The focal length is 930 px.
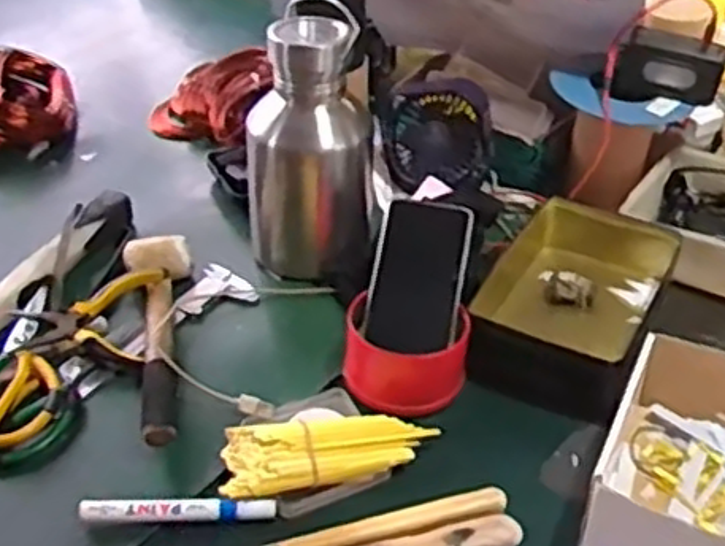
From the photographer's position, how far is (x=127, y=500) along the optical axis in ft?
2.296

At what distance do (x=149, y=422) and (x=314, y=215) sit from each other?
28.1 cm

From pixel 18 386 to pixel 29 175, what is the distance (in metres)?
0.398

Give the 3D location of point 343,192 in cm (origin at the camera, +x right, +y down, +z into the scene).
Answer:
(-1.9, -7.9, 91.3)

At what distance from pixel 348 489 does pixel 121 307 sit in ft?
1.044

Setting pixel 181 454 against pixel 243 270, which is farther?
pixel 243 270

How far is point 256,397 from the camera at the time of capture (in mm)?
798

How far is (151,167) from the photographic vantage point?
118.8cm

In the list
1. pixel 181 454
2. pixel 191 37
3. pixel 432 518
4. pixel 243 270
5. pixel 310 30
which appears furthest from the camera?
pixel 191 37

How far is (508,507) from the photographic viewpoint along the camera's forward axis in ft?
2.371

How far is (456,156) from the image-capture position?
1027mm

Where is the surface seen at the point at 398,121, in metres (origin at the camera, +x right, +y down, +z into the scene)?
(0.041, -0.170, 1.033)

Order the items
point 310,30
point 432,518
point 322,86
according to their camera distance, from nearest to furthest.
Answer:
point 432,518 < point 322,86 < point 310,30

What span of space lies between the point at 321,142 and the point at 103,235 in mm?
268

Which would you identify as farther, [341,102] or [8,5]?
[8,5]

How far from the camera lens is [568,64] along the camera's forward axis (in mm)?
1046

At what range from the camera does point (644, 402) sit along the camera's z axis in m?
0.805

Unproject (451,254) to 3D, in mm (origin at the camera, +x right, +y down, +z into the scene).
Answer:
(78, -16, 819)

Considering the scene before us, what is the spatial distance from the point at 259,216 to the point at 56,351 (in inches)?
9.27

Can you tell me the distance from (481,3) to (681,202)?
12.28 inches

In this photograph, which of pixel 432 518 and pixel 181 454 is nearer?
pixel 432 518

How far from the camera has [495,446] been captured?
775 millimetres

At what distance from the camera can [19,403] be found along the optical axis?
2.620 feet
